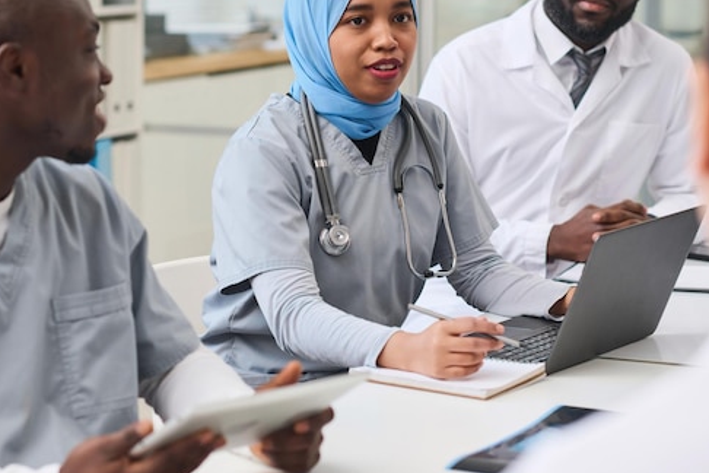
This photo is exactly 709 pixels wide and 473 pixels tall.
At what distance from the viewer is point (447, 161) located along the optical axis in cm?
213

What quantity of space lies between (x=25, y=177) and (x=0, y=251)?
112 mm

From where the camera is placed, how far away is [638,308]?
1.90 meters

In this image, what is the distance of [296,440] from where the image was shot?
4.35 ft

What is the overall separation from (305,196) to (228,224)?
12 centimetres

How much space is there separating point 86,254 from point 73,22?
26 centimetres

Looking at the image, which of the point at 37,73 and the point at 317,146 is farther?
the point at 317,146

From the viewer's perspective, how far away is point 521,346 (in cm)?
185

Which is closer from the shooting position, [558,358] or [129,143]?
[558,358]

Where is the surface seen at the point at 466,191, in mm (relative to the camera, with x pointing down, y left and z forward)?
(-70, -174, 2139)

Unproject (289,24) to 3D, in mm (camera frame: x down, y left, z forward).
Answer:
(-328, 100, 2110)

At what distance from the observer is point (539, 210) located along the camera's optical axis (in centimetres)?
281

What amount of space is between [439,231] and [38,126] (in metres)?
0.86

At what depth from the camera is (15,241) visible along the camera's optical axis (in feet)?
4.70

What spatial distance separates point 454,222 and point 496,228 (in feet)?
0.66

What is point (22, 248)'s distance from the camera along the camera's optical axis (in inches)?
56.7

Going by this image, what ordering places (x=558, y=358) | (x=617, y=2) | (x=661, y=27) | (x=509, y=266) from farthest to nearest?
1. (x=661, y=27)
2. (x=617, y=2)
3. (x=509, y=266)
4. (x=558, y=358)

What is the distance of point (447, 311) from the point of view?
7.22 feet

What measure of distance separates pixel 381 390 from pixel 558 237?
2.86 feet

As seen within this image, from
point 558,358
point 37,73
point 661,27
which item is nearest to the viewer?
point 37,73

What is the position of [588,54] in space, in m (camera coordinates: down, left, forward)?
(-0.37, -0.48, 2.81)

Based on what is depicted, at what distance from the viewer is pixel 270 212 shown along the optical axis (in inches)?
73.5

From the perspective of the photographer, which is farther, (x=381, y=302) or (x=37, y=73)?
(x=381, y=302)
